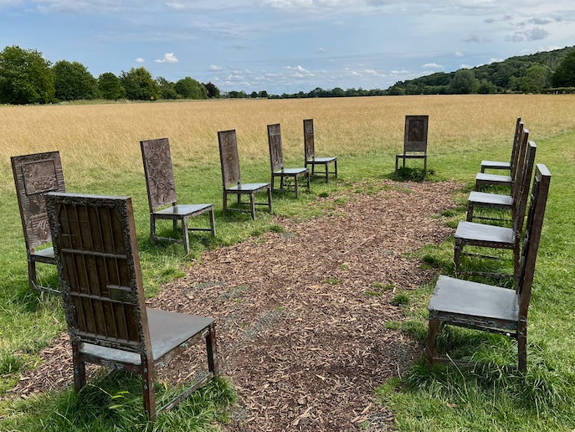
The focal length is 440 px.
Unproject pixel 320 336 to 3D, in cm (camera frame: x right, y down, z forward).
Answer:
(32, 114, 417)

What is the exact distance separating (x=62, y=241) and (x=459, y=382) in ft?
9.58

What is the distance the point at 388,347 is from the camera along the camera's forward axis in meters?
3.92

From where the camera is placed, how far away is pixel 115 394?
3.06m

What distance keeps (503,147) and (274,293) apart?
14885 millimetres

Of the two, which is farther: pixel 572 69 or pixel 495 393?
pixel 572 69

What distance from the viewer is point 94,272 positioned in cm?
261

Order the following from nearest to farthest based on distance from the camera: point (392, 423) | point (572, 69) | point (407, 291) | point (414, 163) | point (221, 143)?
point (392, 423) → point (407, 291) → point (221, 143) → point (414, 163) → point (572, 69)

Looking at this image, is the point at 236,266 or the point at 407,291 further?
the point at 236,266

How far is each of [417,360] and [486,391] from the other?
0.60 meters

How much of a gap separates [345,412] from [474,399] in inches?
35.7

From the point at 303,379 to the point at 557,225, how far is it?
5473 millimetres

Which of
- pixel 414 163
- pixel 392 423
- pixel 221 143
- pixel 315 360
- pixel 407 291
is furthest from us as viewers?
pixel 414 163

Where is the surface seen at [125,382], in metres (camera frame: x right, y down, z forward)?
(-1.21, 1.24, 3.26)

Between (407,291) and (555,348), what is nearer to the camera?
(555,348)

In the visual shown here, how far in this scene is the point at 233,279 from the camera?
5.66 m

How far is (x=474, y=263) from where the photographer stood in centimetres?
573

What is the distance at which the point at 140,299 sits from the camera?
2525mm

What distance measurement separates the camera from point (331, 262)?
6.13 m

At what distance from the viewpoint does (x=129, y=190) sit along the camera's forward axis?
36.3ft

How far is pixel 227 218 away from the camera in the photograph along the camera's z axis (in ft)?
27.8

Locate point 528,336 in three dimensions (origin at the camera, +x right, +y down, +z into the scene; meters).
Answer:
(1.97, 0.99, 3.64)

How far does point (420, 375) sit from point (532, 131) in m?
20.8
